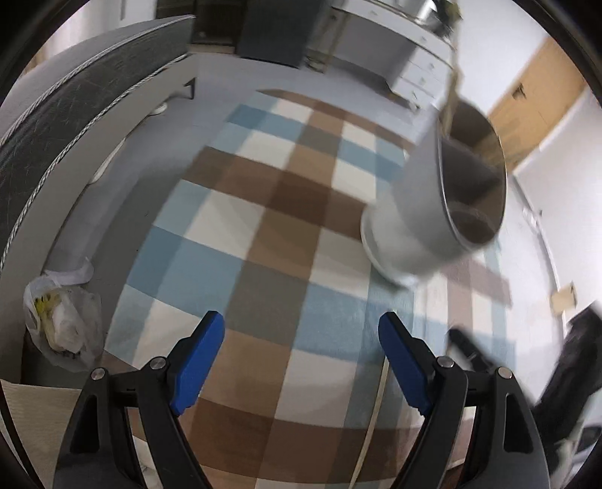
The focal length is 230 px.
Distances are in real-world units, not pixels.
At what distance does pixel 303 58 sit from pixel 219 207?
163.8 cm

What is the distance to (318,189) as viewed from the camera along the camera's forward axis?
0.265 m

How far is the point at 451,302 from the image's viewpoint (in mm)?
252

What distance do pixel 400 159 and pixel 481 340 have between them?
0.328m

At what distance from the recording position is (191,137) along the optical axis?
0.697 m

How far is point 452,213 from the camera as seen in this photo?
5.84 inches

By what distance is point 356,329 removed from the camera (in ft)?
0.670

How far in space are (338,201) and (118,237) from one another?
57.7cm

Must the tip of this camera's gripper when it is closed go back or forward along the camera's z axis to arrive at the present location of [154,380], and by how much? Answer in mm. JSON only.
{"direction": "back", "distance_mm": 71}

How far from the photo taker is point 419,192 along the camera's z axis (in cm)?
15.4

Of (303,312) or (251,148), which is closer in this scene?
(303,312)

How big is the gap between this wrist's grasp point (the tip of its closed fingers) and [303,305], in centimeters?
7.1

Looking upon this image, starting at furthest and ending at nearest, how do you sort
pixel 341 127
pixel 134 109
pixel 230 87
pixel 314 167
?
1. pixel 230 87
2. pixel 134 109
3. pixel 341 127
4. pixel 314 167

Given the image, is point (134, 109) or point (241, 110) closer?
point (241, 110)

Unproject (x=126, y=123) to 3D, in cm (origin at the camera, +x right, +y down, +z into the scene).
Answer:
(-52.1, -39.9, 46.1)

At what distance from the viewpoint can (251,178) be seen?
246 mm

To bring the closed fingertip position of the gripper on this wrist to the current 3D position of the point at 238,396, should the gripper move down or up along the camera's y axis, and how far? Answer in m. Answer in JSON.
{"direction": "down", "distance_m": 0.075}

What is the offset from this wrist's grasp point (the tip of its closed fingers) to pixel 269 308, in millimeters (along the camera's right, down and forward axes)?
(-26, 9, 61)

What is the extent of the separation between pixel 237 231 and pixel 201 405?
0.158 metres

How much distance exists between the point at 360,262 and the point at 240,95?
1089mm

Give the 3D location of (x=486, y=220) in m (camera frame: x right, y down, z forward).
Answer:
(0.169, -0.033, 0.158)

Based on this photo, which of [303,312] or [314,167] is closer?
[303,312]

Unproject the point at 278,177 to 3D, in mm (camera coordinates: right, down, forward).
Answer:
(-25, -92, 257)

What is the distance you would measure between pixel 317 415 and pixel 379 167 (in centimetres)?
33.4

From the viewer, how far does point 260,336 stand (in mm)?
179

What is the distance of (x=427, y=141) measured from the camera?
0.459 ft

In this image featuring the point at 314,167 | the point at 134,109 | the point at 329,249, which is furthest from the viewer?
the point at 134,109
